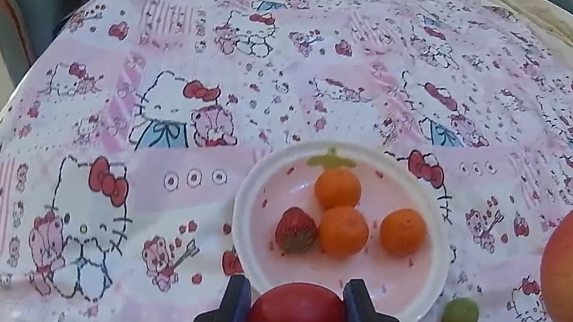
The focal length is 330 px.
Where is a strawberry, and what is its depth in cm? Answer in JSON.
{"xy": [295, 230], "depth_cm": 26.7}
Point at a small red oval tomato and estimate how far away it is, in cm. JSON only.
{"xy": [297, 319], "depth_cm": 10.6}
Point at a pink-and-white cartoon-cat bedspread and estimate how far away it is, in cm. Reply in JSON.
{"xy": [195, 82], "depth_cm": 36.2}
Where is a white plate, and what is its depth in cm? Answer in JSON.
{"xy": [255, 201], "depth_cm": 28.9}
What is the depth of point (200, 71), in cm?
37.4
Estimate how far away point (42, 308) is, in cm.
19.7
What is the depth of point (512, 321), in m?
0.264
